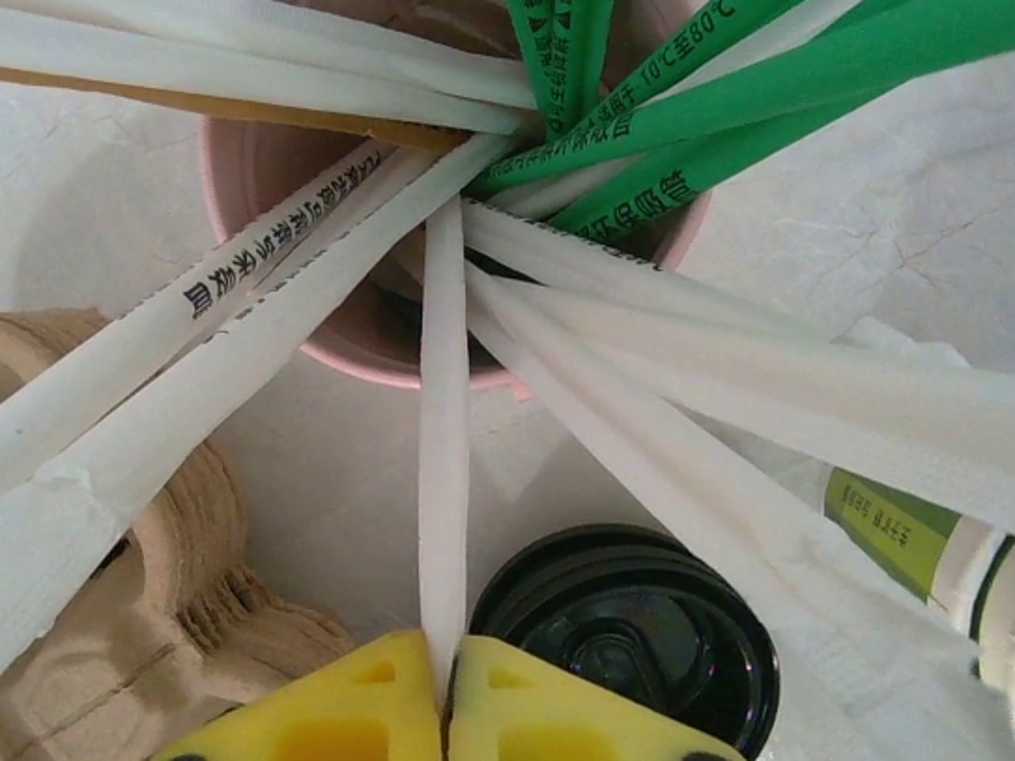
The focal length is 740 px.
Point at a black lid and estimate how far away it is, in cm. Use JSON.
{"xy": [610, 603], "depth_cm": 22.3}
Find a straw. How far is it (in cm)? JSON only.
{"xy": [920, 38], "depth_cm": 7.1}
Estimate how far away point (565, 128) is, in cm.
16.2
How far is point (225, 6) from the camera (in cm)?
12.2
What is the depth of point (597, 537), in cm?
22.2
